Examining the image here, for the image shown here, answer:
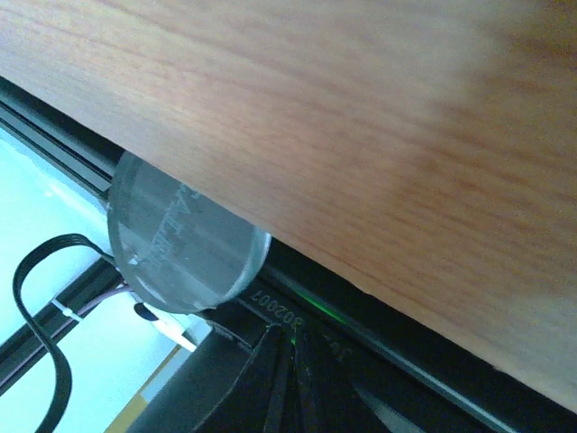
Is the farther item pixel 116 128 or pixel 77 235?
pixel 77 235

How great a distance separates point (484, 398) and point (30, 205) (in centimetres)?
39.1

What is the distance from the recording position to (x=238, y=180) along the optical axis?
0.068 metres

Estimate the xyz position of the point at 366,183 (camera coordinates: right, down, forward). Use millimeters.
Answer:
(10, -4, 46)

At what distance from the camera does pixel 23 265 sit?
148 mm

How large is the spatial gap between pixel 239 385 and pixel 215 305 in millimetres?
49

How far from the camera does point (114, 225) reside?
0.429 ft

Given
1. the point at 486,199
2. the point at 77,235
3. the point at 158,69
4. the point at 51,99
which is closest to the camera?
the point at 486,199

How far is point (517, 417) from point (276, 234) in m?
0.068

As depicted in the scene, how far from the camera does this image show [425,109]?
0.111 ft

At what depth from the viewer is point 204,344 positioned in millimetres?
116

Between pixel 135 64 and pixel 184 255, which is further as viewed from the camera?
pixel 184 255

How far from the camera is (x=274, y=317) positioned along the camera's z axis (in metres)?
0.108

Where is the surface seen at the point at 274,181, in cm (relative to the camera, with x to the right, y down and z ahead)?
(-0.2, -0.6, 6.0)

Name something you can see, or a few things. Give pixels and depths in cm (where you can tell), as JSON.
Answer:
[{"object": "black rail", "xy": [53, 135], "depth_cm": 16.1}, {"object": "clear disc", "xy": [180, 238]}]

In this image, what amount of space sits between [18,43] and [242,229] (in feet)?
0.242

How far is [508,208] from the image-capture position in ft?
0.117

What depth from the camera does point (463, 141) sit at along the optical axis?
3.4 centimetres
